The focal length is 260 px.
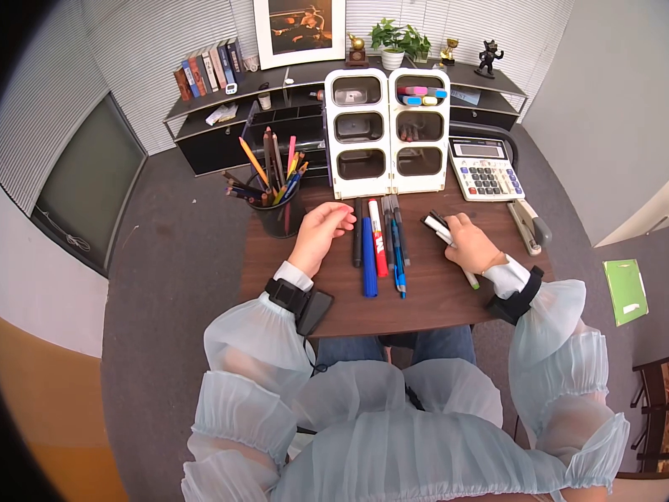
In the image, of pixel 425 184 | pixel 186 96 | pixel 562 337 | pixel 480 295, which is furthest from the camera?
pixel 186 96

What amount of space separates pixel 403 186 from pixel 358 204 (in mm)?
91

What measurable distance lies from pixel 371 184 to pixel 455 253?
0.630ft

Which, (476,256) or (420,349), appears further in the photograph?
(420,349)

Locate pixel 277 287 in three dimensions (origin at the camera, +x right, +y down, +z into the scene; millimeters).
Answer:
(-79, 49, 343)

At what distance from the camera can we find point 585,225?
1.066m

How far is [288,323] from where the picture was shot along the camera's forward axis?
339 millimetres

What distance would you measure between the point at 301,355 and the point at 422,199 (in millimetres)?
347

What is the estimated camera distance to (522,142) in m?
1.437

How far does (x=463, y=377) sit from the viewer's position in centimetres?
45.9

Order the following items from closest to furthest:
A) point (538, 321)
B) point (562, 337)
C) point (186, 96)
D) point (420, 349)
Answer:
1. point (562, 337)
2. point (538, 321)
3. point (420, 349)
4. point (186, 96)

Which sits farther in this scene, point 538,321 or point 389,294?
point 389,294

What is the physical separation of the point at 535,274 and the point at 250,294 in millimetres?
449

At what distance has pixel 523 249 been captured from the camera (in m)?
0.399

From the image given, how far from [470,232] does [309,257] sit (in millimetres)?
241

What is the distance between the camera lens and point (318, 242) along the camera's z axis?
0.358 metres

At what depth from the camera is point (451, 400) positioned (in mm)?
423

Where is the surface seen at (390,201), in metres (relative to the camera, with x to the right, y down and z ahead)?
(0.102, -0.092, 0.459)

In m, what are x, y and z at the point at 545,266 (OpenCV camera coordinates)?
(0.416, 0.033, 0.382)

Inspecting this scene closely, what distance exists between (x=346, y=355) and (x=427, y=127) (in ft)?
1.736

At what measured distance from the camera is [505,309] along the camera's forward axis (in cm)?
32.0

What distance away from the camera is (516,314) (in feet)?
1.001

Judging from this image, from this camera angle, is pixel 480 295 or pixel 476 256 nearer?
pixel 476 256
